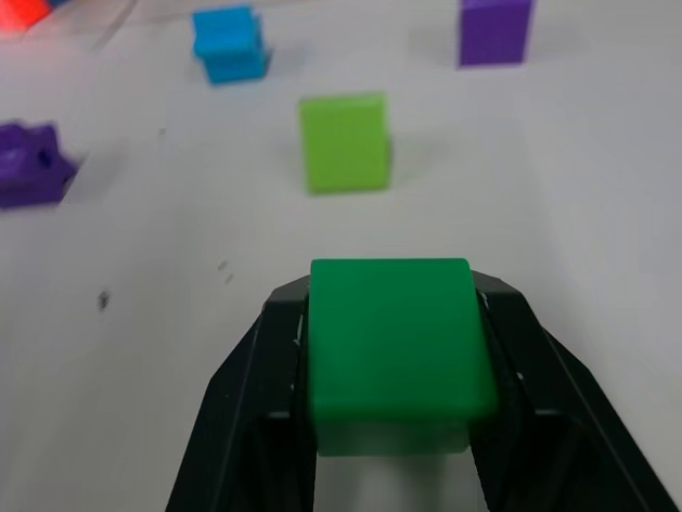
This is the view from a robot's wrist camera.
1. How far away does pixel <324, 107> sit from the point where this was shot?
I'd say 14.0 centimetres.
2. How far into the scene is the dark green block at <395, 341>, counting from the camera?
That's 6.8 centimetres.
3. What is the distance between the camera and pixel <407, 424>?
Estimated at 6.4 centimetres.
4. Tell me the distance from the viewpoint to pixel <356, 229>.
Close to 13.8 centimetres.
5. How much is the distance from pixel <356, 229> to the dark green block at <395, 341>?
That's roughly 7.4 centimetres.
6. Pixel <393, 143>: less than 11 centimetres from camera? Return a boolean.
false
